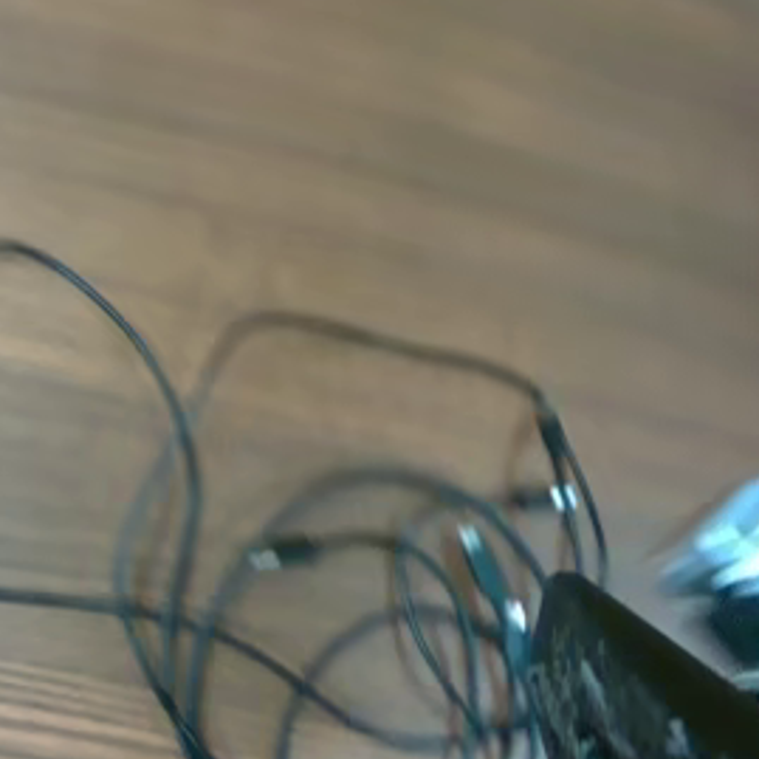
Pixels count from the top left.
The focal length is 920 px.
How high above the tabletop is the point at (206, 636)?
0.0 centimetres.

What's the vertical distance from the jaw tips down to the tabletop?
30.6 centimetres.

